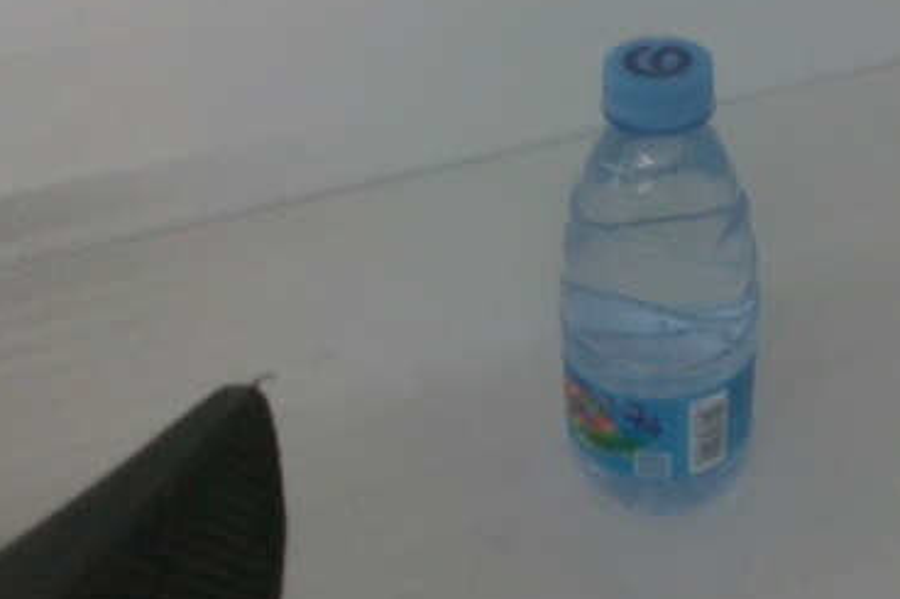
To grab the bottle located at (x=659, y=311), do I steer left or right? right
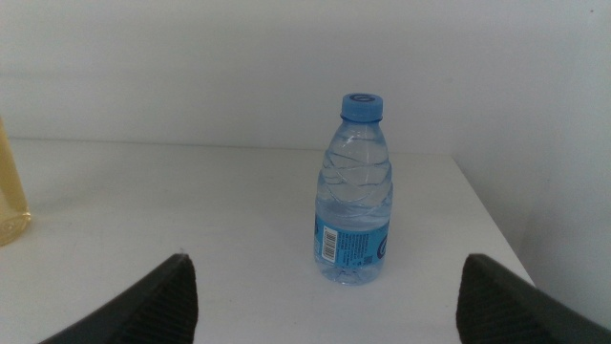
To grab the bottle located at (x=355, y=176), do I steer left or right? right
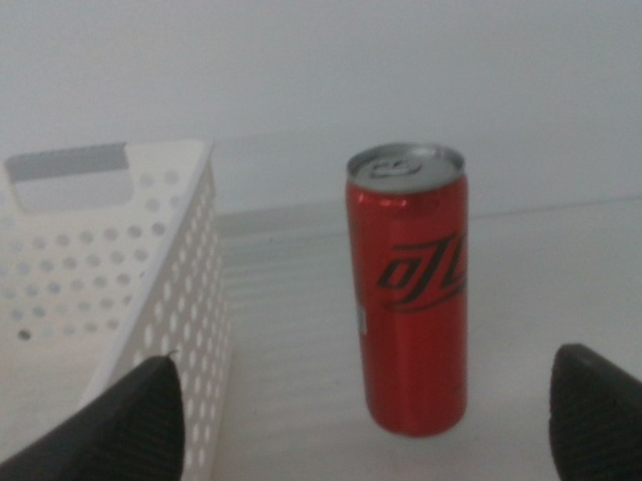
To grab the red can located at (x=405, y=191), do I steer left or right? right
